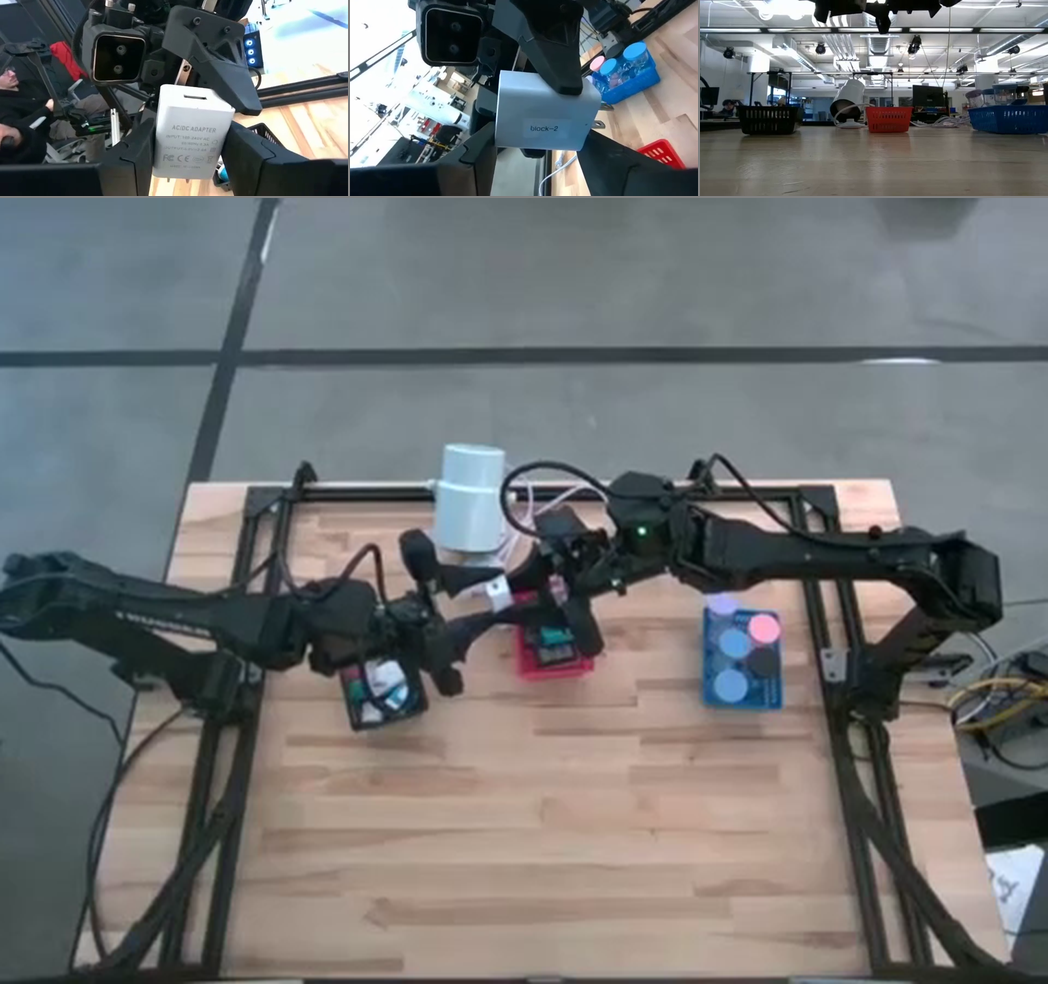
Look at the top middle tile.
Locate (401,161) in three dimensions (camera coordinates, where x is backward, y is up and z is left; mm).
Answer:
(-2902, -1027, 2060)

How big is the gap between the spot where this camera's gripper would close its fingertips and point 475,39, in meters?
0.091

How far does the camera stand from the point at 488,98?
0.544ft

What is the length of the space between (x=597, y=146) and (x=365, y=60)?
14.355 feet

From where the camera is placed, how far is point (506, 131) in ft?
0.279

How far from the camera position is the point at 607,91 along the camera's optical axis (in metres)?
0.433

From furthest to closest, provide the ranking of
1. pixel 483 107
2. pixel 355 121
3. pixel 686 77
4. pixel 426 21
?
pixel 355 121
pixel 686 77
pixel 483 107
pixel 426 21

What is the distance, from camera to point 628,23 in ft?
1.644

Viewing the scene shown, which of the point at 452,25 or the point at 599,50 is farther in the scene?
the point at 599,50

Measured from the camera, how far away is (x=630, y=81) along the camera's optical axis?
0.401 meters

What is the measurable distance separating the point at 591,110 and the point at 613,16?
48.6 centimetres

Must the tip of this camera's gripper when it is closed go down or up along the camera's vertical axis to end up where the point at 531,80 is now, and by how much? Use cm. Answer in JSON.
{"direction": "up", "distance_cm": 2.8}

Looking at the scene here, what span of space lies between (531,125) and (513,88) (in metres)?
0.020

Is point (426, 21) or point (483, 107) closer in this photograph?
point (426, 21)

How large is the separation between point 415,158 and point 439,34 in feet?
11.973

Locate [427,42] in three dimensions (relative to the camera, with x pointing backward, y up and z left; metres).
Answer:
(-0.132, 0.043, 0.074)

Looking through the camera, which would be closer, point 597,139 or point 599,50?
point 597,139

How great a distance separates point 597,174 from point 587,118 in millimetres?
26

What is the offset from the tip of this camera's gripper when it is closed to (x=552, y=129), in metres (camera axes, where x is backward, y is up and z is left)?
(0.025, 0.005, -0.003)

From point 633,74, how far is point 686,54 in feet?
0.377

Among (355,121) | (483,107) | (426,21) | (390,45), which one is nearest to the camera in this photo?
(426,21)

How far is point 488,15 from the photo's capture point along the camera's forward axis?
0.129 m

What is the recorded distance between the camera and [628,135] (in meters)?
0.393

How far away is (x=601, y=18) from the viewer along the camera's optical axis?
471 millimetres

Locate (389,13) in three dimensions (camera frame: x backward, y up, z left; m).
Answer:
(-3.263, 1.616, 2.561)

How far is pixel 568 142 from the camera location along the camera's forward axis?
0.089 meters

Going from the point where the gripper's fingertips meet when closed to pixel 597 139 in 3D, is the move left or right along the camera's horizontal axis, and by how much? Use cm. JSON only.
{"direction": "right", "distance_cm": 2.3}
